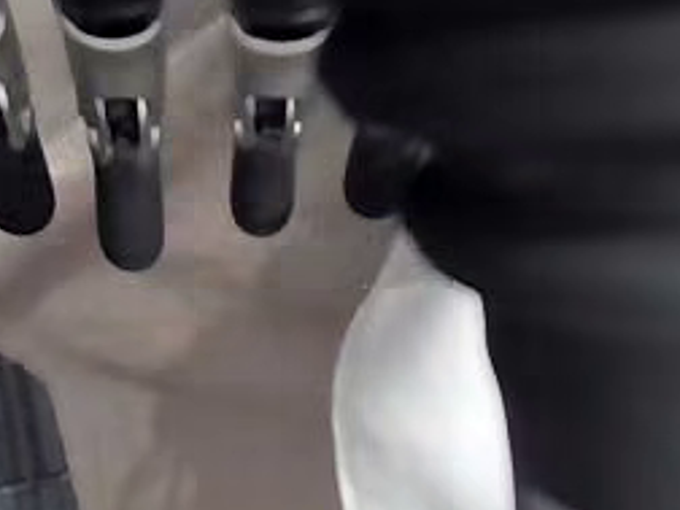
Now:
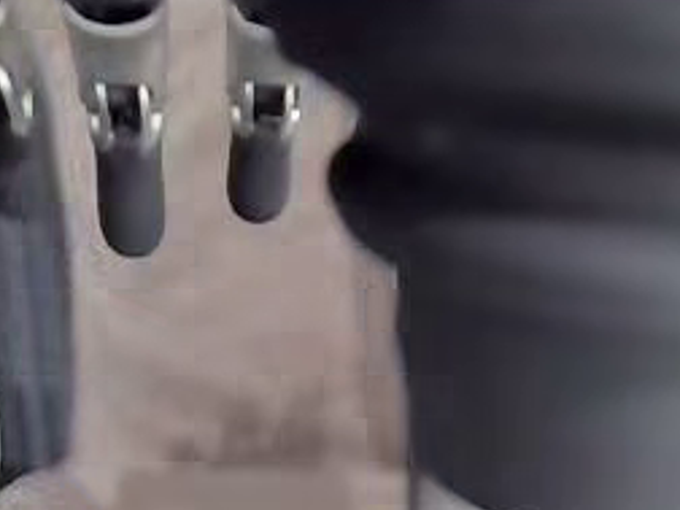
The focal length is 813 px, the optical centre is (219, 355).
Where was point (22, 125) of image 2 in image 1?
on the gripper
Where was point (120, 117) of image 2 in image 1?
on the gripper
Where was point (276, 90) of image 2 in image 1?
on the gripper
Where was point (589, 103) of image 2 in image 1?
on the gripper
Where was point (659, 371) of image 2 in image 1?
on the gripper
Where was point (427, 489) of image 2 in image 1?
on the gripper
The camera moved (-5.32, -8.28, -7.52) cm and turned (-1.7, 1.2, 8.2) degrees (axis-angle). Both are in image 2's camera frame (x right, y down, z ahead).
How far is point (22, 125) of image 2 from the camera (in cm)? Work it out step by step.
Same point in image 1: it moves with the camera, so can't triangulate
Depth ~ 13.7 cm
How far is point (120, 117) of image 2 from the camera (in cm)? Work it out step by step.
Same point in image 1: it moves with the camera, so can't triangulate
Depth ~ 15.0 cm
